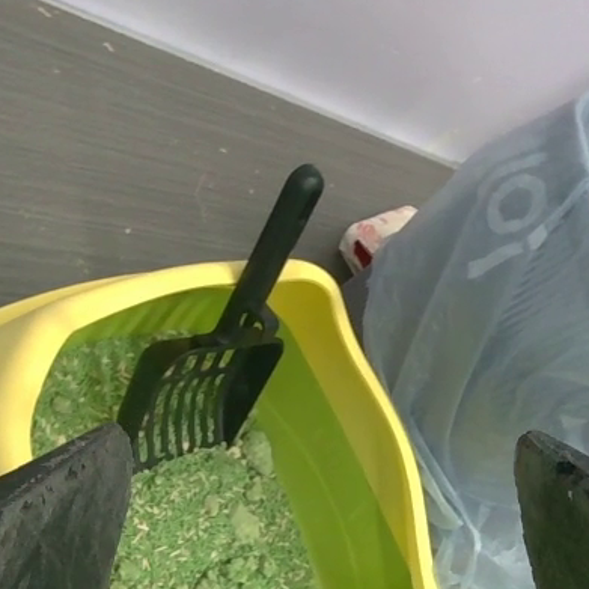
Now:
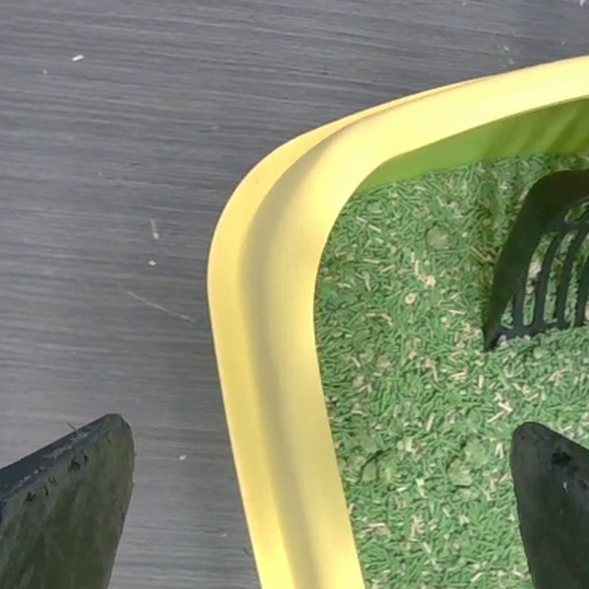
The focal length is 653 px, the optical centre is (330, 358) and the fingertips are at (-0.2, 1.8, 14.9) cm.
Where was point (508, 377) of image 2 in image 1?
[140, 503]
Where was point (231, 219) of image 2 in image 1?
out of view
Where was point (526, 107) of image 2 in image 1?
[146, 298]
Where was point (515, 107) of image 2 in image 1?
[140, 298]
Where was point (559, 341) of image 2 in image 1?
[170, 468]
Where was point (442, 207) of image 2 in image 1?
[60, 380]
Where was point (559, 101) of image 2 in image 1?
[164, 295]
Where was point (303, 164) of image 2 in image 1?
out of view
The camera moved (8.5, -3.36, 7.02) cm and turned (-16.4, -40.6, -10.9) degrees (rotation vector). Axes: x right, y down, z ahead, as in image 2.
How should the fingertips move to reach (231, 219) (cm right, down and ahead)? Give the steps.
Same point in image 1: out of view, so can't triangulate
Depth by eye ≈ 25.9 cm
Right of the camera = (x - centre x) · depth / focal length = (231 - 330) · 25.9 / 653 = -3.9 cm
Down from the camera = (y - centre y) · depth / focal length = (219 - 358) · 25.9 / 653 = -5.5 cm
From the fingertips = (right, down, depth) - fingertips = (-3.9, -5.5, 25.9) - (-0.2, 1.8, 14.9) = (-3.7, -7.3, 11.0) cm
Would closing now pinch that exact spot? no
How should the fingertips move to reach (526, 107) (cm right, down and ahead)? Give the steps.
Same point in image 1: (146, 298)
Lens distortion: small
Corrected for the turn = (146, 298) rotated by (16.4, 40.6, 10.9) degrees = (677, 90)
Disparity in x = 677 - 526 = 151 px
Pixels from centre = 677 - 330 = 347 px
Depth = (focal length · move right - pixels from centre · move ahead) / disparity = (653 · 8.5 - 347 · 7.02) / 151 = (5550.5 - 2435.94) / 151 = 3114.56 / 151 = 20.6 cm
Right of the camera = (x - centre x) · depth / focal length = (526 - 330) · 20.6 / 653 = 6.2 cm
Down from the camera = (y - centre y) · depth / focal length = (107 - 358) · 20.6 / 653 = -7.9 cm
From the fingertips = (right, down, depth) - fingertips = (6.2, -7.9, 20.6) - (-0.2, 1.8, 14.9) = (6.4, -9.7, 5.7) cm
Would closing now pinch that exact spot? no
